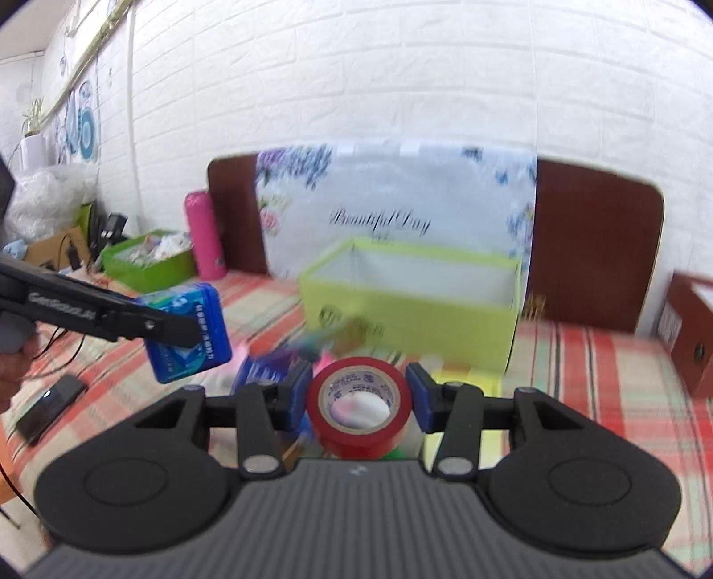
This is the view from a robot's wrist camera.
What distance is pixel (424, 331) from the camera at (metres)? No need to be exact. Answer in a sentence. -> Pixel (424, 331) sits 0.38 metres from the camera.
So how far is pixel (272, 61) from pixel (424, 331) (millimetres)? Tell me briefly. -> Straight-line distance, pixel (272, 61) to pixel (424, 331): 548 millimetres.
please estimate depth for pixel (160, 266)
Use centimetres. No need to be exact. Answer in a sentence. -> Pixel (160, 266) is at a depth of 61 centimetres.
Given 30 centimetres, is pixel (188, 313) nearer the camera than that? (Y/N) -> Y.
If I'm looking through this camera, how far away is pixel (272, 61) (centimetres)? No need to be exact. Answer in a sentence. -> The distance between the lens and pixel (272, 61) is 50 centimetres.
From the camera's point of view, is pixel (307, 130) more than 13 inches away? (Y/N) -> Y.
